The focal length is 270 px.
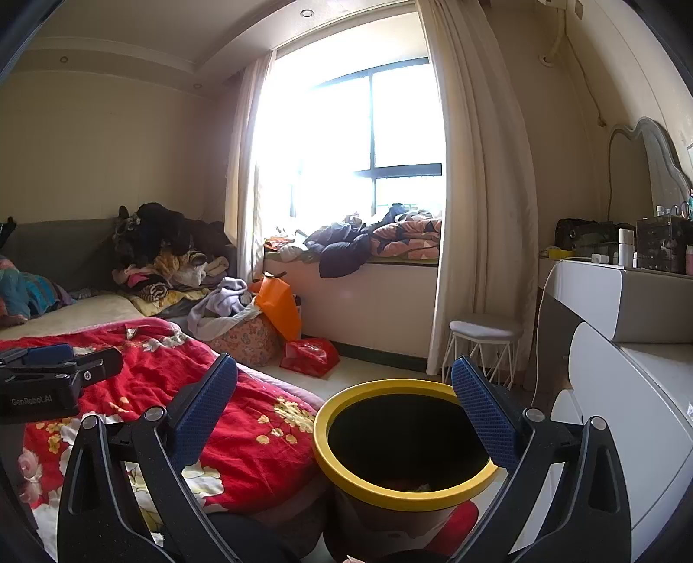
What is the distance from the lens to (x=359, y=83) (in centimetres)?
220.2

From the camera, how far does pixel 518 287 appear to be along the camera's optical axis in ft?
3.658

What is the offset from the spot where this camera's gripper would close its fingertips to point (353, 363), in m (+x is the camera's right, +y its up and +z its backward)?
(0.052, -0.480, -1.561)

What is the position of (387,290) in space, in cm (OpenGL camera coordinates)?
(25.4, -3.9, -157.1)

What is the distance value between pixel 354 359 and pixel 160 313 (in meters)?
1.377

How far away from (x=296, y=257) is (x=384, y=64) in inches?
83.13

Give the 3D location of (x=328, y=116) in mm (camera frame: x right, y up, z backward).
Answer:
(-172, 1789, -2425)

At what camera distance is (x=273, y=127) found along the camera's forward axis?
6.527 feet

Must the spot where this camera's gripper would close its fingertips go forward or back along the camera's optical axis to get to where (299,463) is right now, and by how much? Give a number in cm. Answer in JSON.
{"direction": "forward", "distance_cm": 15.6}

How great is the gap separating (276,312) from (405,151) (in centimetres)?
172.1

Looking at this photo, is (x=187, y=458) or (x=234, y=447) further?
(x=234, y=447)

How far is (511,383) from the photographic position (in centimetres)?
93.0

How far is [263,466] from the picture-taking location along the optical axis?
258 mm

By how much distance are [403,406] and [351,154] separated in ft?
7.971

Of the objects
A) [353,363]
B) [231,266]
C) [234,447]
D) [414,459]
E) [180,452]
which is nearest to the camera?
[180,452]

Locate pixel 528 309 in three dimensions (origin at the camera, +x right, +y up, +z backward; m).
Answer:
(0.914, -0.125, -1.092)

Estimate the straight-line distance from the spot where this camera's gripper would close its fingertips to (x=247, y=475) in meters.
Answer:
0.242

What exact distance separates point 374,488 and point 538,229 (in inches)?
54.15

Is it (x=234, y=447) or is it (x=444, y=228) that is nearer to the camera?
(x=234, y=447)

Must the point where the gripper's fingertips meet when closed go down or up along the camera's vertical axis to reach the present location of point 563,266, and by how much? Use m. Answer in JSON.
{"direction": "up", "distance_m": 0.097}

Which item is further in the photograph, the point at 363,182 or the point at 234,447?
the point at 363,182

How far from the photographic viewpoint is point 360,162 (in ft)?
7.609

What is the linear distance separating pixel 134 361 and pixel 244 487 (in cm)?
44.4

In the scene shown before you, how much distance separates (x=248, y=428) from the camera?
31.8 cm

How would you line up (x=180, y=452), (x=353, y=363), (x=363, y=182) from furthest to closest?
(x=363, y=182), (x=353, y=363), (x=180, y=452)

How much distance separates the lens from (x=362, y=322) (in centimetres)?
169.1

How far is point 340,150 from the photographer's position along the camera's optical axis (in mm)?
2409
